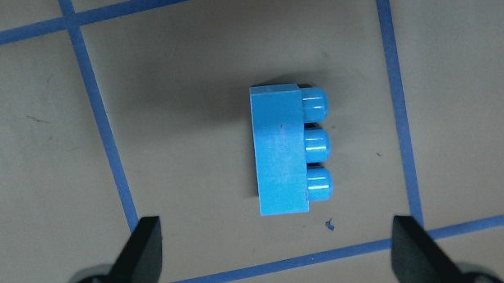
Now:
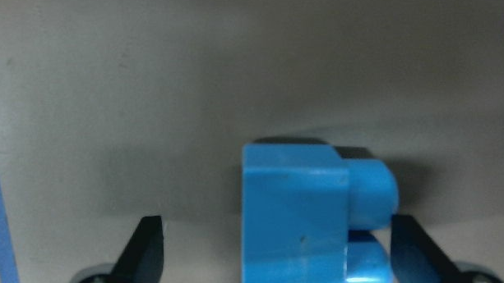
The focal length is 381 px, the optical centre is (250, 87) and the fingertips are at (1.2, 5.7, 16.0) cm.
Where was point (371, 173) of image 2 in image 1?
[313, 91]
